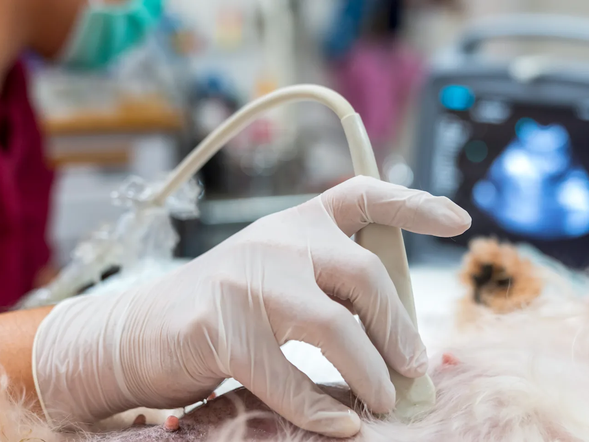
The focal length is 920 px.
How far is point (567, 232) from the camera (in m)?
0.88
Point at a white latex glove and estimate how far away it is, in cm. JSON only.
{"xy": [251, 318], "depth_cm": 42.6}
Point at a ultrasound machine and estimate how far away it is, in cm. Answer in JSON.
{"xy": [569, 156], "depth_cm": 86.8}
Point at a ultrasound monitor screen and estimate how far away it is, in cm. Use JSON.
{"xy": [534, 173], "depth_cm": 89.7}
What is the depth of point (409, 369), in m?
0.44
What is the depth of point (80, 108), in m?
1.21
